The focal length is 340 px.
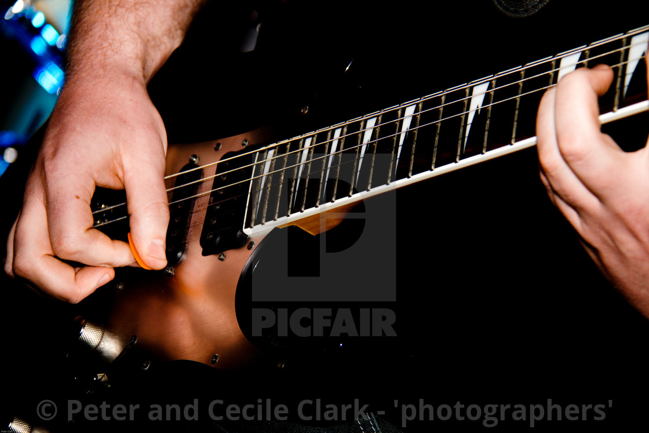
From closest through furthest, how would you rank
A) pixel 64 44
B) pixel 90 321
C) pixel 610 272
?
pixel 610 272 → pixel 90 321 → pixel 64 44

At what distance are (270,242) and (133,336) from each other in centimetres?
45

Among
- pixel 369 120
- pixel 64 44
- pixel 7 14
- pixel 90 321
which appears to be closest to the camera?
pixel 369 120

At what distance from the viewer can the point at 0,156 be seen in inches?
86.4

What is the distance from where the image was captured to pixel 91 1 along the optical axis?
3.47 ft

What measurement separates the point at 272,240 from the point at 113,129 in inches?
16.6

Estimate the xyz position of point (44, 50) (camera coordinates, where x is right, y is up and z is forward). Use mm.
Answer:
(-2010, 1189, 2461)

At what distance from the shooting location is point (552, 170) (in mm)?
516

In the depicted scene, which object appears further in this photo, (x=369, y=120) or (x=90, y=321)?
(x=90, y=321)

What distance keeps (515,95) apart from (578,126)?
0.14m

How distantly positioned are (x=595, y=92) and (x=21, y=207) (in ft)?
3.76

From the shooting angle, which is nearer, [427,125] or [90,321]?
[427,125]

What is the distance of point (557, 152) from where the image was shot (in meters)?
0.50

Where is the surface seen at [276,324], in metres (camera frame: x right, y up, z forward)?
(-0.11, -0.24, 0.77)

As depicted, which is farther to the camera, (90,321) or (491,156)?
(90,321)

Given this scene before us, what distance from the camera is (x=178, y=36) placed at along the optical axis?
114 cm

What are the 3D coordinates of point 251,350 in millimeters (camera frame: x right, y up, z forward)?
(-165, -303, 776)

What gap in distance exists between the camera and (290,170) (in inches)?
31.3

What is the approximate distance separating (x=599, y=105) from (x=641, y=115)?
0.06m

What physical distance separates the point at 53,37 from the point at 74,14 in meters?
1.86

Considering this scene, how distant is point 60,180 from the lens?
0.70m

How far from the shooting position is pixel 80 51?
0.96 m

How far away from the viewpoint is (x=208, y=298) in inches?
32.7
